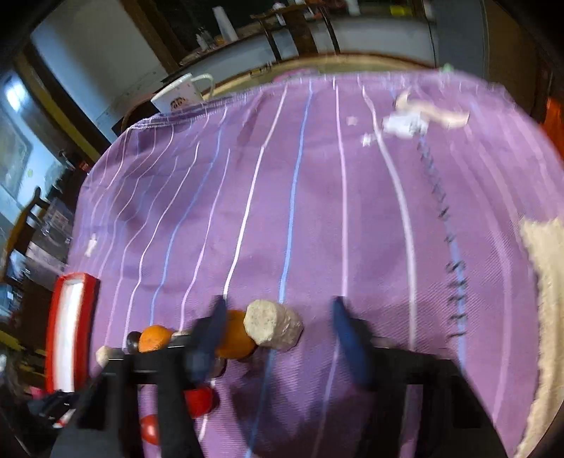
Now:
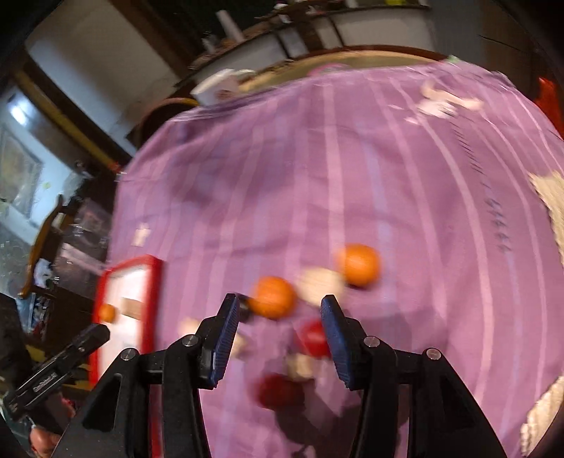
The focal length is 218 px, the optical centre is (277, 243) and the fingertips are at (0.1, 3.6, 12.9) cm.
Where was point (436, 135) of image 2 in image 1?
[390, 159]
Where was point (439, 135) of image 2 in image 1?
[395, 160]
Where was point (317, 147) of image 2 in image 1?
[242, 171]
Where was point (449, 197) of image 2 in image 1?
[391, 254]
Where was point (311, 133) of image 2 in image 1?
[243, 153]
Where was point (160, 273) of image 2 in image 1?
[93, 292]
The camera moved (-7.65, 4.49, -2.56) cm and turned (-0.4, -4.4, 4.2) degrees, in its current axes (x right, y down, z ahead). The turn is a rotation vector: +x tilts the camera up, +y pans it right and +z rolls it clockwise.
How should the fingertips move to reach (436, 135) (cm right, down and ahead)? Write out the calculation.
Match in image 1: (390, 159)
Lens distortion: too large to triangulate
Depth: about 18.2 cm
Right of the camera: about 18.8 cm
Down from the camera: about -12.9 cm
Offset = (right, down, depth) - fingertips = (18.8, -12.9, 18.2) - (0.1, 3.6, 12.9) = (18.7, -16.5, 5.3) cm
Would closing now pinch that exact spot? no
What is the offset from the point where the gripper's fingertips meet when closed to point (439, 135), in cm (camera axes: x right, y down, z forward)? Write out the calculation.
Match in image 1: (395, 160)
Lens distortion: too large to triangulate
Depth: about 17.9 cm
Right of the camera: about 19.2 cm
Down from the camera: about -12.8 cm
Offset = (right, down, depth) - fingertips = (19.2, -12.8, 17.9) - (0.1, 3.6, 12.9) = (19.1, -16.4, 5.0) cm
Would closing now pinch that exact spot? no
